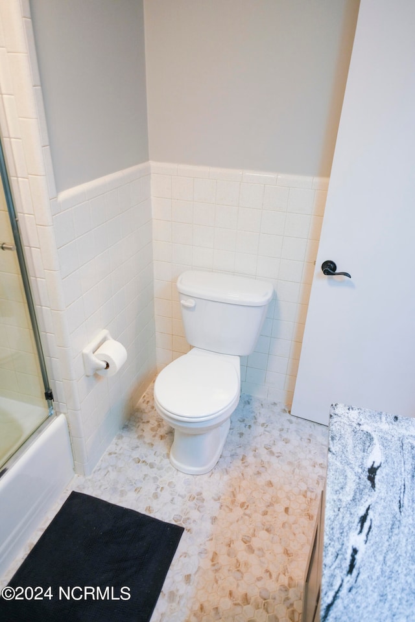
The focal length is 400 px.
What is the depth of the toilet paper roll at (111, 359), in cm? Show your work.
Opposite edges: (110, 338), (110, 376)
Real span ≈ 15.6 cm
Span in pixels = 376 - 338 = 38 px
Depth = focal length * real span / span in pixels = 400 * 15.6 / 38 = 164.2 cm
